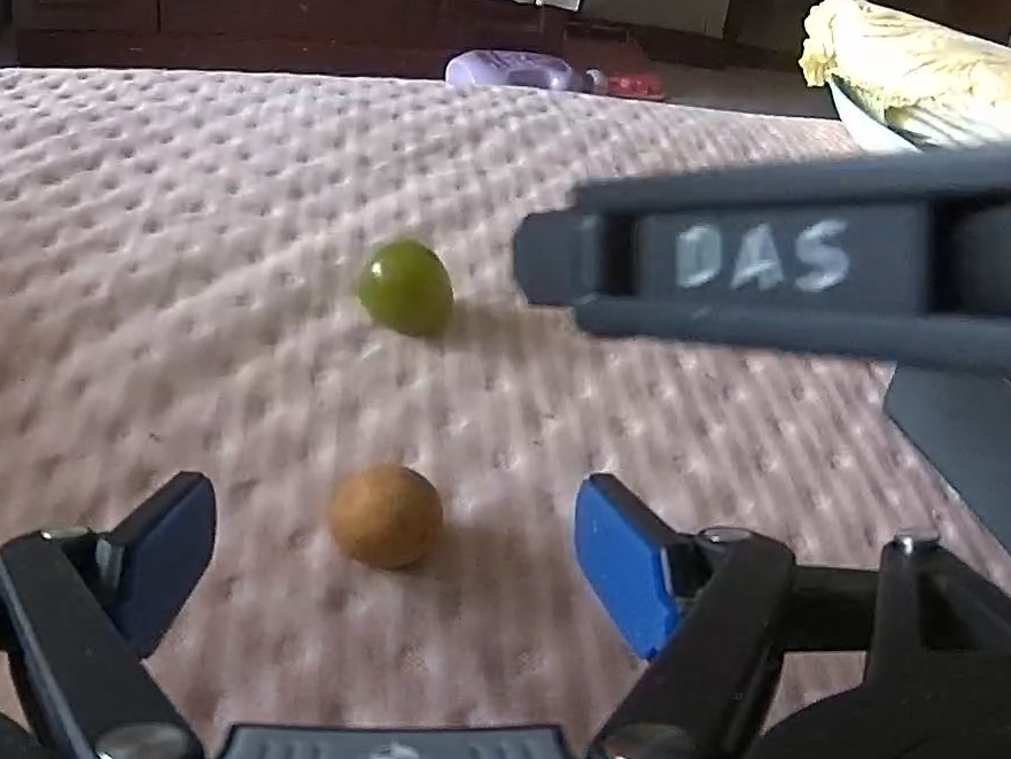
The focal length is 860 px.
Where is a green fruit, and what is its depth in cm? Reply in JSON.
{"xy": [402, 288], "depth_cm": 25.3}
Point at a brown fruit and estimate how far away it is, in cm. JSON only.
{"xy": [383, 511], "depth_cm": 17.9}
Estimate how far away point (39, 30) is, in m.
1.632
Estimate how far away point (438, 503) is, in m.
0.188
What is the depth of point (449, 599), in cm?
18.0
